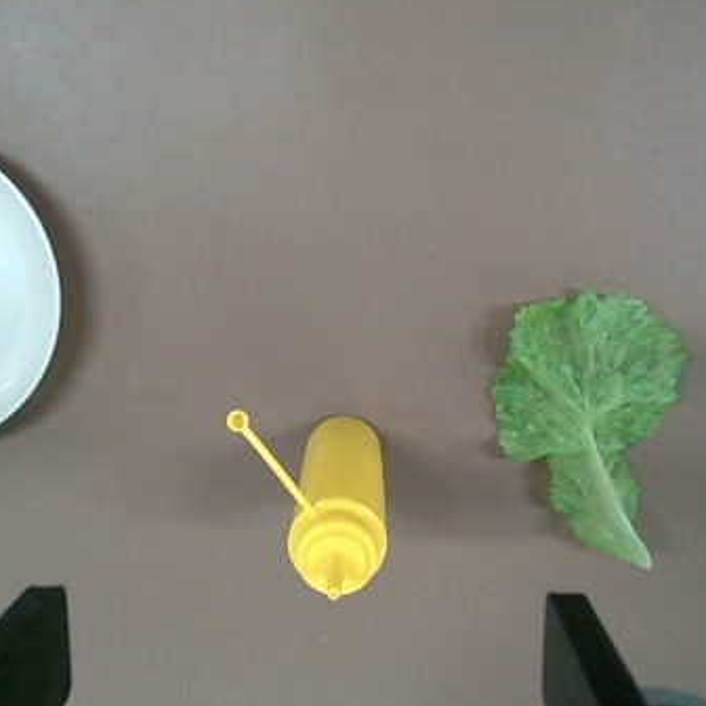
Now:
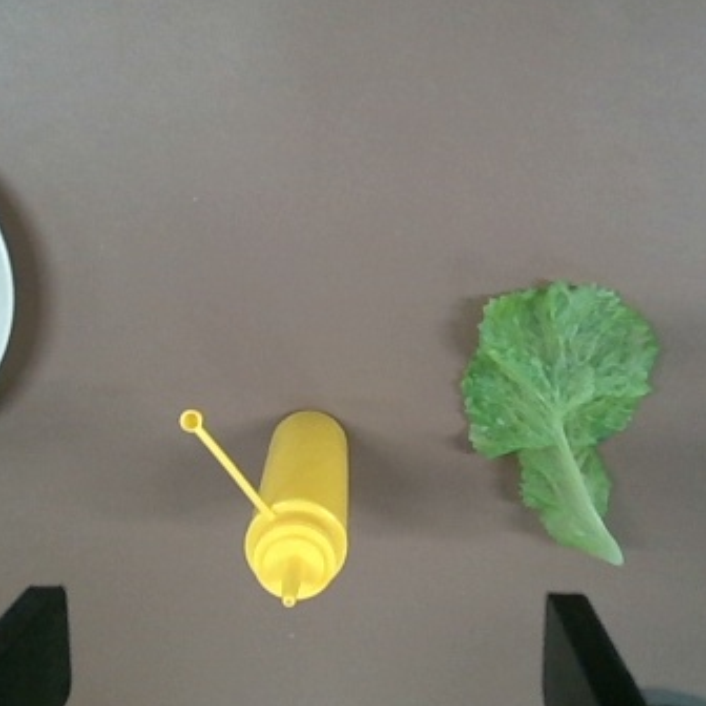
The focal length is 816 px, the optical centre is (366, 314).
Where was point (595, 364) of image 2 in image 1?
[624, 371]
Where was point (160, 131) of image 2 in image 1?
[203, 145]
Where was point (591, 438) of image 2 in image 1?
[620, 443]
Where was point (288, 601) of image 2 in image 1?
[333, 595]
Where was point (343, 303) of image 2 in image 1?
[378, 311]
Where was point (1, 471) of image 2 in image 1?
[44, 474]
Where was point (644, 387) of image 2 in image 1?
[671, 394]
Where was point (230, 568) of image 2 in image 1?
[264, 569]
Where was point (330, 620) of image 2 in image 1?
[363, 623]
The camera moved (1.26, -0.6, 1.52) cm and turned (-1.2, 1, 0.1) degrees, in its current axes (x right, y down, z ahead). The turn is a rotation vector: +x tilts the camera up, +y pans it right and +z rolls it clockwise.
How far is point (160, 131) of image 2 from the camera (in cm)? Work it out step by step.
Same point in image 1: (203, 145)
Lens distortion: small
Corrected for the turn = (203, 145) rotated by (1.2, -1, -0.1) degrees = (187, 127)
Parallax in x = 187 − 160 = 27 px
Pixels from centre = 187 − 366 = -179 px
Depth = (focal length × move right − pixels from centre × move ahead) / parallax = (816 × 1.26 − (-179) × 1.52) / 27 = (1028.16 − (-272.08)) / 27 = 1300.24 / 27 = 48.2 cm
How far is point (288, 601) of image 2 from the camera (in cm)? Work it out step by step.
Same point in image 1: (333, 595)
Lens distortion: small
Corrected for the turn = (333, 595) rotated by (1.2, -1, -0.1) degrees = (319, 576)
Parallax in x = 319 − 288 = 31 px
Pixels from centre = 319 − 366 = -47 px
Depth = (focal length × move right − pixels from centre × move ahead) / parallax = (816 × 1.26 − (-47) × 1.52) / 31 = (1028.16 − (-71.44)) / 31 = 1099.6 / 31 = 35.5 cm
